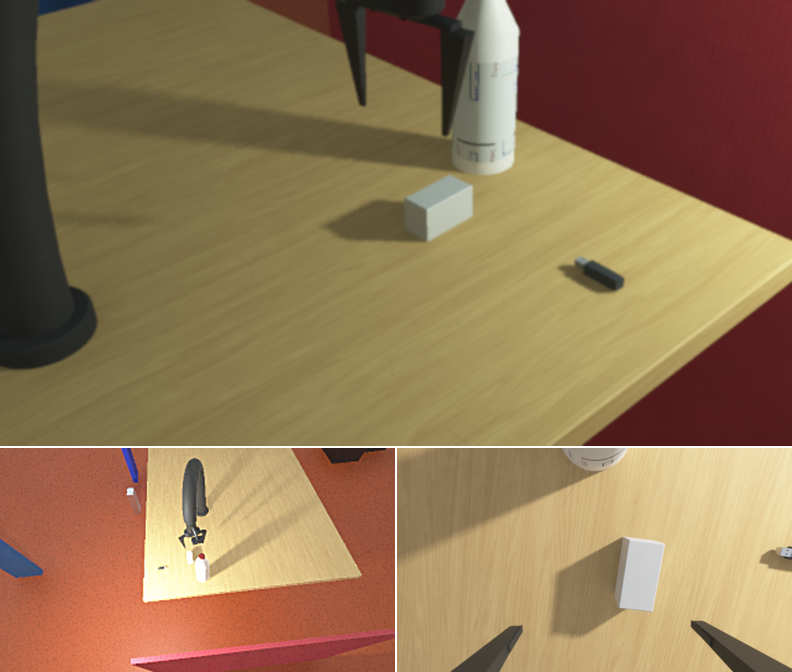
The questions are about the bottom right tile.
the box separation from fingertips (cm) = 7.8
